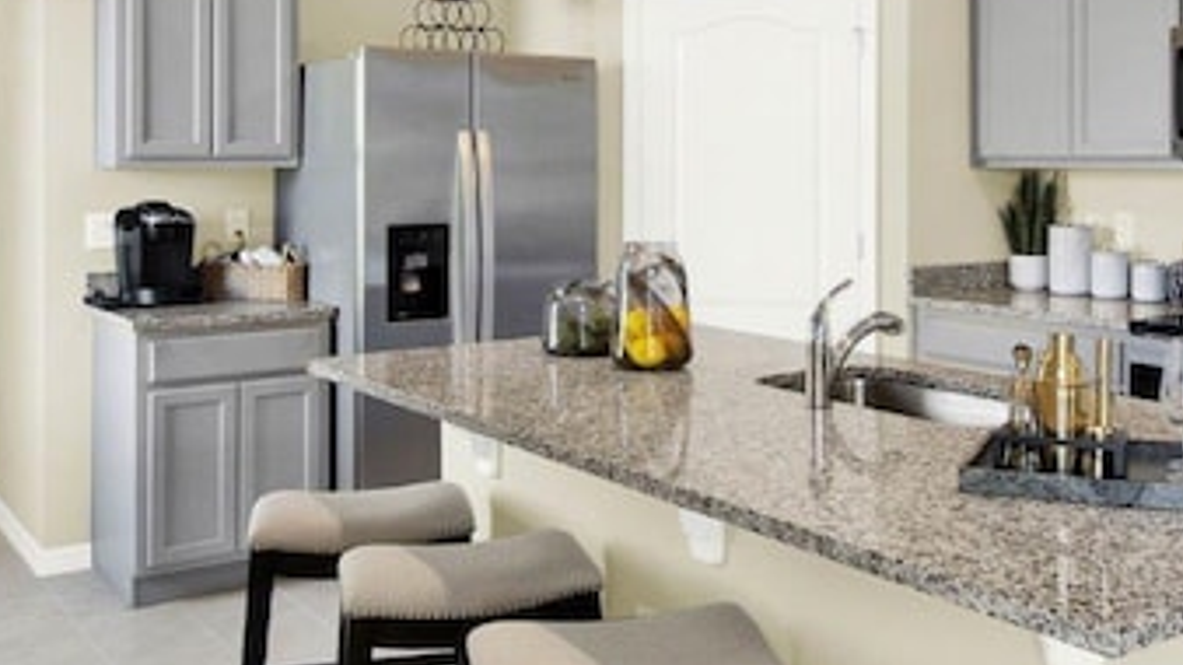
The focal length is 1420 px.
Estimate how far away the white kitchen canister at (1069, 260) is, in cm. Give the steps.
Edges: (1072, 224), (1067, 297)
Real size ≈ 25.6 cm
Apparent size = √((1072 − 1067)² + (297 − 224)²) = 73 px
Depth = focal length × real size / apparent size = 1420 × 25.6 / 73 = 498.0 cm
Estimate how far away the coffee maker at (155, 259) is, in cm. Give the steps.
Edges: (155, 200), (155, 305)
Real size ≈ 34.2 cm
Apparent size = 305 − 200 = 105 px
Depth = focal length × real size / apparent size = 1420 × 34.2 / 105 = 462.5 cm
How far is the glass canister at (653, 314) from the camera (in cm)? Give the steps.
Edges: (656, 242), (652, 371)
Real size ≈ 26.7 cm
Apparent size = √((656 − 652)² + (371 − 242)²) = 129 px
Depth = focal length × real size / apparent size = 1420 × 26.7 / 129 = 293.9 cm
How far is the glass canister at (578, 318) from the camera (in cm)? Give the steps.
Edges: (579, 280), (579, 357)
Real size ≈ 17.0 cm
Apparent size = 357 − 280 = 77 px
Depth = focal length × real size / apparent size = 1420 × 17.0 / 77 = 313.5 cm
